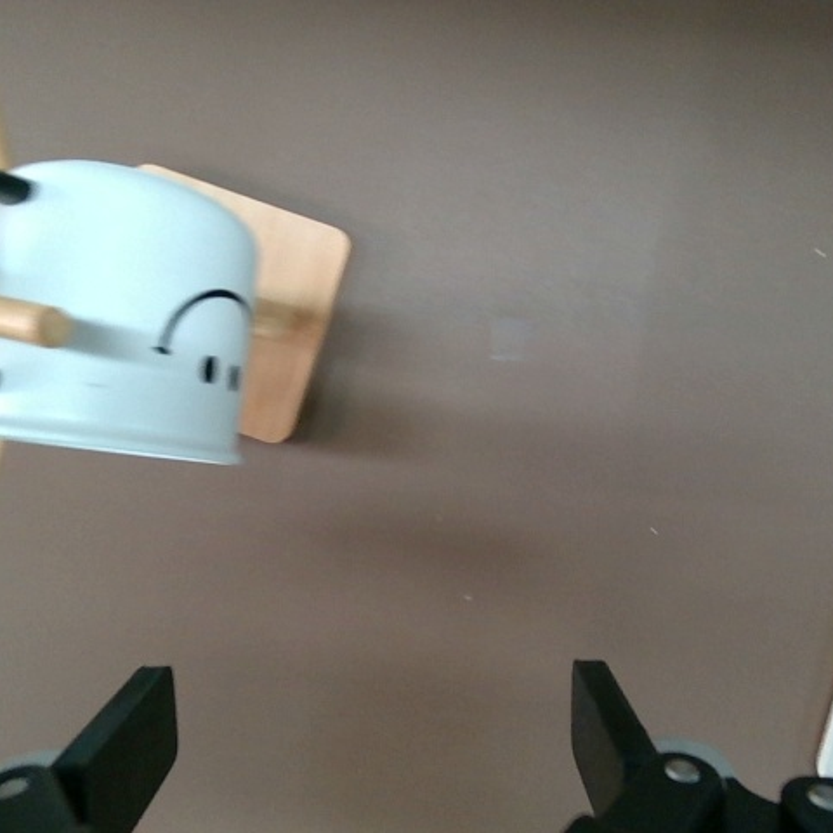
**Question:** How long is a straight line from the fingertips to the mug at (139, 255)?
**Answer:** The mug at (139, 255) is 14.0 cm away.

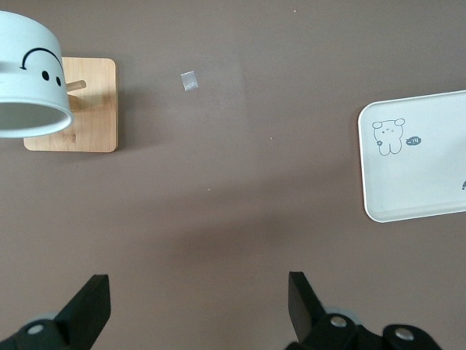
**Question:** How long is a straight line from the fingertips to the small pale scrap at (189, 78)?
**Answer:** The small pale scrap at (189, 78) is 42.2 cm away.

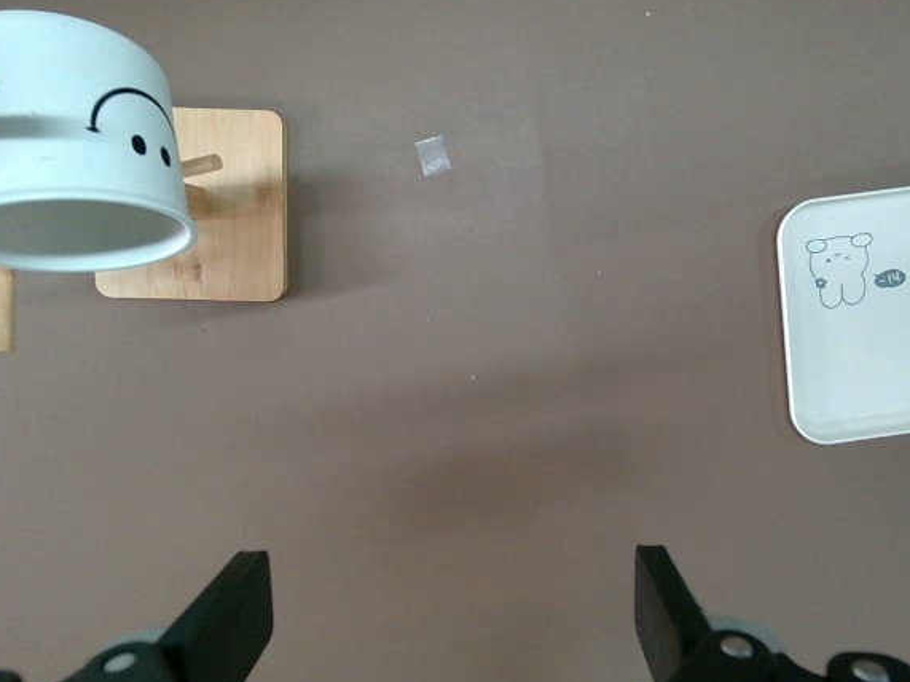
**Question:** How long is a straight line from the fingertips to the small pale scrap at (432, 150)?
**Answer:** The small pale scrap at (432, 150) is 42.2 cm away.

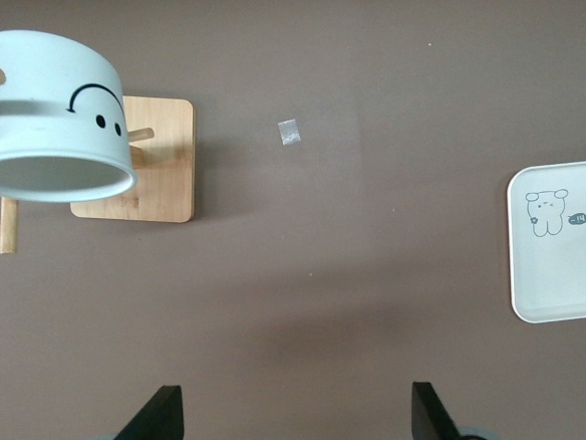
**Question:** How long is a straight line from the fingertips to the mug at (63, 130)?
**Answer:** The mug at (63, 130) is 21.2 cm away.

